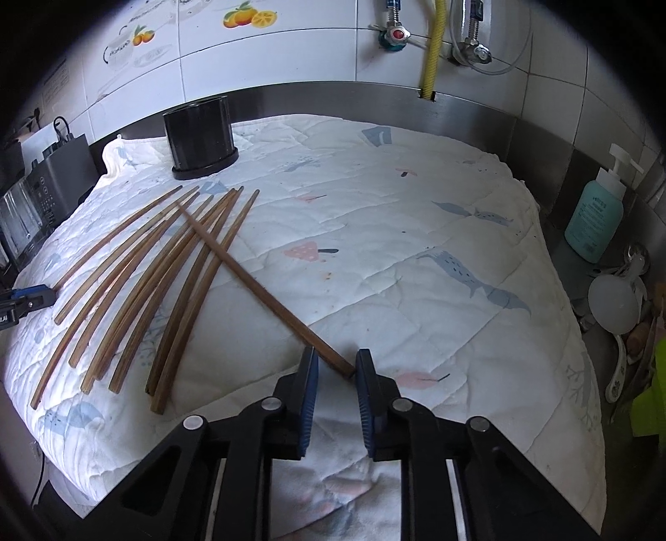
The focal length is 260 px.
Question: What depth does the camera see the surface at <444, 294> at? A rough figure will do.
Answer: Somewhere near 16 cm.

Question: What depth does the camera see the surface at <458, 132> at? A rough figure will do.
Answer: Somewhere near 35 cm.

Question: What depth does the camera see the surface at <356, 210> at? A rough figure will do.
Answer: Somewhere near 23 cm.

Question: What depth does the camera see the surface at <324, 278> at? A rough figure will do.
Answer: Somewhere near 17 cm.

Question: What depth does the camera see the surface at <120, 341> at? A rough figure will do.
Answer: Somewhere near 13 cm.

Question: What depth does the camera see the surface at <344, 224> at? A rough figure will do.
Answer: Somewhere near 21 cm.

